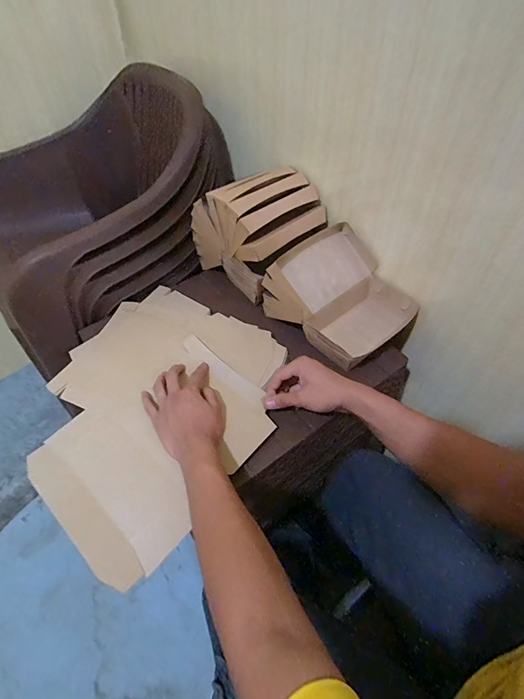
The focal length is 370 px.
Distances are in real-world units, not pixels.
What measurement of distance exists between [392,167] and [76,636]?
1228 mm

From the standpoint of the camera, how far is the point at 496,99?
42.7 centimetres

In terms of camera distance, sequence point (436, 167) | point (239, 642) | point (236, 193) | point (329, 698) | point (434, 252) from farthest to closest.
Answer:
point (236, 193)
point (434, 252)
point (436, 167)
point (239, 642)
point (329, 698)

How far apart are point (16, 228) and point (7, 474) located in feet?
2.514

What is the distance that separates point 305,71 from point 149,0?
51.8 centimetres

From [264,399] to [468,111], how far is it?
0.460 meters

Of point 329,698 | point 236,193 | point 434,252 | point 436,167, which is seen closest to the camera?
point 329,698

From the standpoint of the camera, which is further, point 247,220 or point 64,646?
point 64,646

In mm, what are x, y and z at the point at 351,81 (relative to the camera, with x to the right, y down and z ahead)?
(138, -415, 568)

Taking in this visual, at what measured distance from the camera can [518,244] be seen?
491mm

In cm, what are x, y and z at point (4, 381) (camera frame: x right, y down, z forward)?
(-99.9, 12.4, 141.6)

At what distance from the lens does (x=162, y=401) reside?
564 millimetres

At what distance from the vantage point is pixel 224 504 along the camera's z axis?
0.402 metres

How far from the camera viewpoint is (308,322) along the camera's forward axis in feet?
2.064

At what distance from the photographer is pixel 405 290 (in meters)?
0.667

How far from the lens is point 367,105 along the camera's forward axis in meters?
0.576

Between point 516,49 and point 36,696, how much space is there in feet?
4.694

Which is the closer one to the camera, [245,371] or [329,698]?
[329,698]

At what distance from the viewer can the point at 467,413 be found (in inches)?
25.20

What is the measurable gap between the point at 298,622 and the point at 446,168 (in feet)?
1.867

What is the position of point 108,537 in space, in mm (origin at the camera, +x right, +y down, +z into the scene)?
(-199, 243, 477)

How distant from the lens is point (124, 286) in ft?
2.548
